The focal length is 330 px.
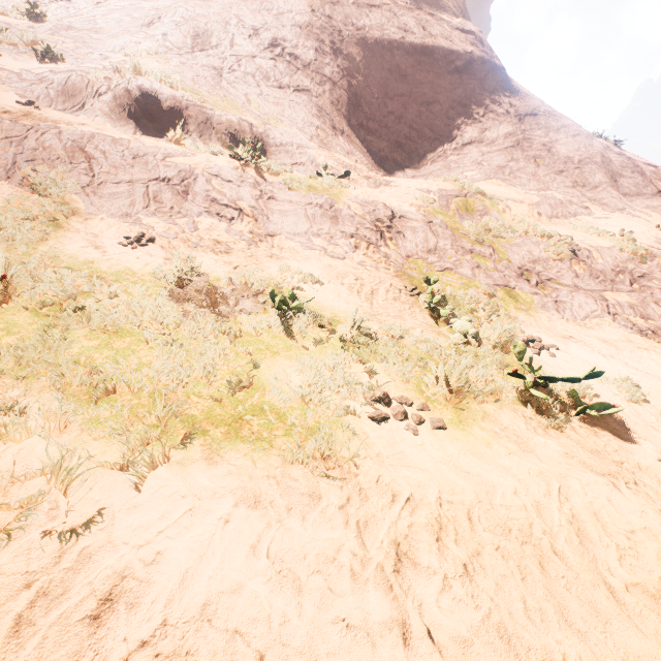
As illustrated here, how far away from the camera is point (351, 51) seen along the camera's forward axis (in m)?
13.3

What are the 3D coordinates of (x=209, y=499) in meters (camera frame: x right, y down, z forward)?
(-0.71, 0.99, 1.93)

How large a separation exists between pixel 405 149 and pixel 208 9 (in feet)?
29.7

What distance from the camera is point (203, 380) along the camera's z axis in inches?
114

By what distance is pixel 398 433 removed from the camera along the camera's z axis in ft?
9.41

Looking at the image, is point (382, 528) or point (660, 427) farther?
point (660, 427)

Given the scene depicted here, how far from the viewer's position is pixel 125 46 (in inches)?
443

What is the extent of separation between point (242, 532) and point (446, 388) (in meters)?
2.33

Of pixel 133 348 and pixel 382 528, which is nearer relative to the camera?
pixel 382 528

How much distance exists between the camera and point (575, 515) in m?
2.46

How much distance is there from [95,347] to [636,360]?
28.5 feet

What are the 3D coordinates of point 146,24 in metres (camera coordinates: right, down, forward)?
(-6.85, -11.37, 12.27)

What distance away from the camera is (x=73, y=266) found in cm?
434

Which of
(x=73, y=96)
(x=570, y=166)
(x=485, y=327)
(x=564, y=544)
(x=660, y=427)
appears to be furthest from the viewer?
(x=570, y=166)

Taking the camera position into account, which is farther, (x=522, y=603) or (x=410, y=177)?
(x=410, y=177)

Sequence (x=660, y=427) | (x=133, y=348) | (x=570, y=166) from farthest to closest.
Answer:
(x=570, y=166)
(x=660, y=427)
(x=133, y=348)

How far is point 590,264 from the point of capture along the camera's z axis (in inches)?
343

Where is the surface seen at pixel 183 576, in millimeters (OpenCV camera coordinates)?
(-684, 1144, 1535)

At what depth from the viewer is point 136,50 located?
1071cm

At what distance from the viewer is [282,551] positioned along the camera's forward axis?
1.76m

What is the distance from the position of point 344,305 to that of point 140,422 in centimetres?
355

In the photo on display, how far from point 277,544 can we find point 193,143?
9.44m

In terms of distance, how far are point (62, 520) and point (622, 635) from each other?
2.96 m
